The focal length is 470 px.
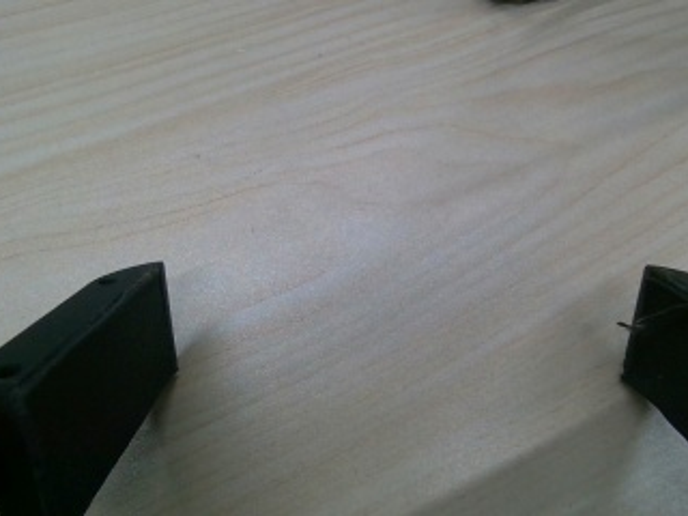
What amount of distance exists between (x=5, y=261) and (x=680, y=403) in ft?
0.475

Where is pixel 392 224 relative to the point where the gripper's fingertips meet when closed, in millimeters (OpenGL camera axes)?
(-1, 16, -1)

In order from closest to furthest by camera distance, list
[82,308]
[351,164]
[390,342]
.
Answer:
[82,308] → [390,342] → [351,164]

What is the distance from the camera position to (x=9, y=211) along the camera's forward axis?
0.120 metres

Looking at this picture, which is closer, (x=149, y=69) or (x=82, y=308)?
(x=82, y=308)

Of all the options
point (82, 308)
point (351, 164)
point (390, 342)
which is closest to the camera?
point (82, 308)

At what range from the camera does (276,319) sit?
0.346 feet

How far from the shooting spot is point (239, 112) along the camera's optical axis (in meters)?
0.131

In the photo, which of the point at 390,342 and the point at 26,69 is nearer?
the point at 390,342

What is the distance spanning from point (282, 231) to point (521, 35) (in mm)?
97

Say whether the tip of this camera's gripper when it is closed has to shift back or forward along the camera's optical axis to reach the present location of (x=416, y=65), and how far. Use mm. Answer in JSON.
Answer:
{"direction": "forward", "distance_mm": 24}

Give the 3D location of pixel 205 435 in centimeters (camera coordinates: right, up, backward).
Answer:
(-2.8, -3.6, -9.6)

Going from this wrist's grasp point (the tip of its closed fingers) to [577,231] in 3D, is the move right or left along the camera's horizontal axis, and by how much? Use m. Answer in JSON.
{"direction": "right", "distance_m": 0.044}

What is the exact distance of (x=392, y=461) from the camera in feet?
0.302

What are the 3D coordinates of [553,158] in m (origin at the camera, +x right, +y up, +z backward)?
(0.055, 0.026, -0.121)

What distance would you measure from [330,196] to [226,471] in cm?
6.6

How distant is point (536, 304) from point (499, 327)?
1.1 centimetres

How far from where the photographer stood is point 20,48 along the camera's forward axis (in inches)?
5.72

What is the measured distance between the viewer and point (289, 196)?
0.390 feet

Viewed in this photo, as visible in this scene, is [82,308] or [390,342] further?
[390,342]

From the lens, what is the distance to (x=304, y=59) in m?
0.140

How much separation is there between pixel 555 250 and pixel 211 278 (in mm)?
82

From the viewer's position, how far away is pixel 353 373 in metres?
0.100

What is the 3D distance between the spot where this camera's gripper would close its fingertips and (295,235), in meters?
0.028

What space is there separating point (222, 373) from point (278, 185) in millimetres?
48

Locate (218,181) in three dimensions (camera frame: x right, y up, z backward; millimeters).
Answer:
(-32, 20, -122)

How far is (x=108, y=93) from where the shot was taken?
0.136 m
